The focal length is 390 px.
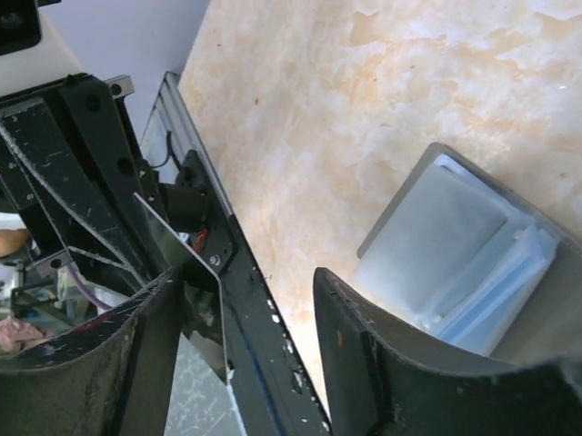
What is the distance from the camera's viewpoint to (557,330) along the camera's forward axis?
0.707 ft

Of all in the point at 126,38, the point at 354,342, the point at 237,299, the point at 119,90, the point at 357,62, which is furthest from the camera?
the point at 126,38

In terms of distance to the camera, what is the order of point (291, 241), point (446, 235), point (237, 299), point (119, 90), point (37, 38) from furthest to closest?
point (237, 299) > point (291, 241) > point (446, 235) > point (119, 90) > point (37, 38)

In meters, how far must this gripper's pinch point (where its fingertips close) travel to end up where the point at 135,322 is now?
0.063

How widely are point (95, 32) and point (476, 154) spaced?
23.22 inches

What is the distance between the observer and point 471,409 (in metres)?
0.050

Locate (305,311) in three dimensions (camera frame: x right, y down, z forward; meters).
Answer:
(0.012, 0.087, 0.368)

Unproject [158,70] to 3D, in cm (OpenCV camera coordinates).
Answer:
(-23.3, -26.0, 67.4)

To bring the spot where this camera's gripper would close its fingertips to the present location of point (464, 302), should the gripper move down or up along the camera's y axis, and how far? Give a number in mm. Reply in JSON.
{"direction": "down", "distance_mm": 29}

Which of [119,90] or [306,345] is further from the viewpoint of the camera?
[306,345]

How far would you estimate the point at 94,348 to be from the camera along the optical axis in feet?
0.234

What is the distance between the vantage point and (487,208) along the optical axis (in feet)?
0.773

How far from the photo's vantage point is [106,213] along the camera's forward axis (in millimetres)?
175

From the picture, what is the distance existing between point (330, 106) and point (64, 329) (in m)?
3.687

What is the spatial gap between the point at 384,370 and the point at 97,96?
17.4 centimetres

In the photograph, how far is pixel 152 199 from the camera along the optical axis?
227mm

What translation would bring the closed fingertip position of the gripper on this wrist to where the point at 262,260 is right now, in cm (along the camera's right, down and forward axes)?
(-1.6, 2.4, 27.7)

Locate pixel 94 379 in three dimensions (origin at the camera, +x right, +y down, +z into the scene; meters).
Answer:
(-0.033, 0.027, 0.063)

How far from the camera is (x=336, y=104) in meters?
0.354

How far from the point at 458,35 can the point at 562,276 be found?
0.164 meters

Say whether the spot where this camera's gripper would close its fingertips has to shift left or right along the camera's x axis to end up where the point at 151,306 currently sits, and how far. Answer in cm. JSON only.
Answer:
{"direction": "left", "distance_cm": 2.0}

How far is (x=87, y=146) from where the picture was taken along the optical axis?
177 mm

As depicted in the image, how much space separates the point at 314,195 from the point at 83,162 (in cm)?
22.3

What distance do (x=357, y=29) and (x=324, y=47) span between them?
41 mm

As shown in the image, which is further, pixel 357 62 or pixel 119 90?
pixel 357 62

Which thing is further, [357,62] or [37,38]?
[357,62]

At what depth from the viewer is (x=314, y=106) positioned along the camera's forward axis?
1.237 feet
